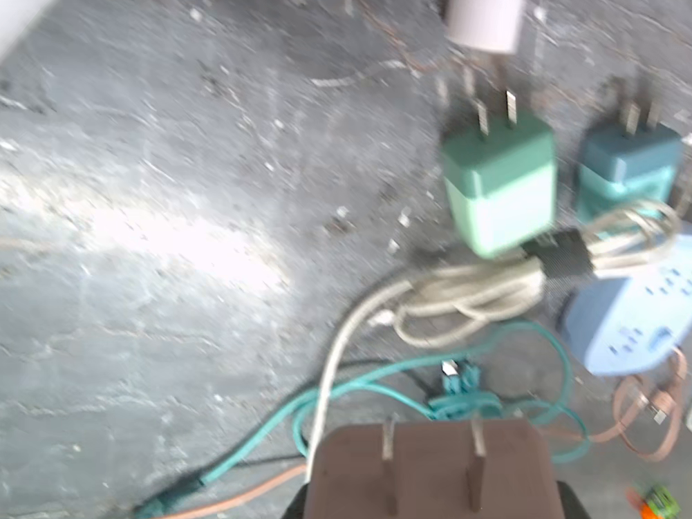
Prompt: is pixel (581,56) behind pixel (319,512) depth-wise
Response: Yep

Prompt: Compute the depth of pixel (169,0) in camera coordinates. Use a full sentence.
Response: The camera is separated from pixel (169,0) by 13.8cm.

Prompt: the depth at pixel (422,238)? Use a full sentence.
Response: From the viewpoint of this photo, pixel (422,238) is 20.8cm away.

